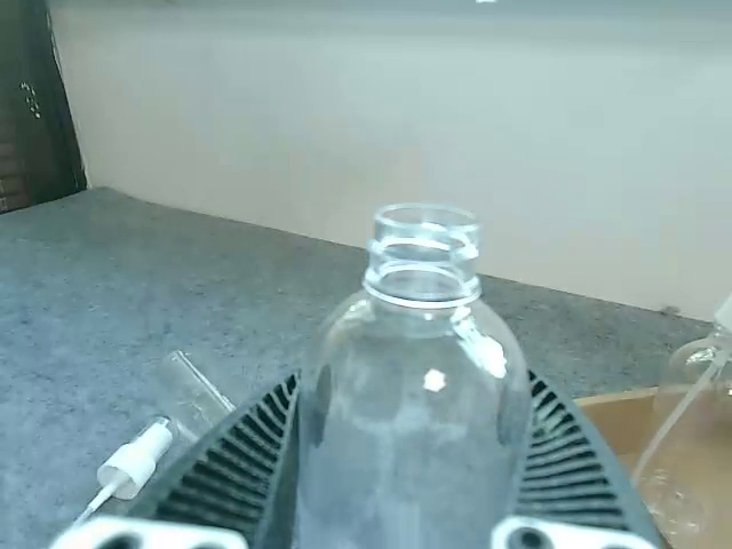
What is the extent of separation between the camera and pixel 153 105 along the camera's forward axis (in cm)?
61.8

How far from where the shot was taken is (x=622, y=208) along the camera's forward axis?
421 mm

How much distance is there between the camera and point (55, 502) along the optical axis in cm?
26.0

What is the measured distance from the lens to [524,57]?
1.342 feet

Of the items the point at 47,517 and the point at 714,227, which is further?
the point at 714,227

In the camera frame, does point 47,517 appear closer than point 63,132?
Yes

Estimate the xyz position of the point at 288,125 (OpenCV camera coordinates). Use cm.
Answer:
(-9.5, -15.7, 54.0)

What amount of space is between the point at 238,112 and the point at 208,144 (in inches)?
2.56

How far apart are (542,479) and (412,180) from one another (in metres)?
0.427

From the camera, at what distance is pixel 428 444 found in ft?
0.309

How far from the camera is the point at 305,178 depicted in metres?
0.557

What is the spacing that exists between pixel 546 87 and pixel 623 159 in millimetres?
83

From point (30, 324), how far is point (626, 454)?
0.438 meters

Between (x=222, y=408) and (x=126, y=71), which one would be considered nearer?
(x=222, y=408)

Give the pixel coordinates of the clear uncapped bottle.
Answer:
(423, 297)

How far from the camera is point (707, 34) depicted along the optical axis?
13.74 inches

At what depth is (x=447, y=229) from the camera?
0.093 metres

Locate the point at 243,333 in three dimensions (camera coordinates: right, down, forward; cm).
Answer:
(-10.7, 4.6, 40.3)
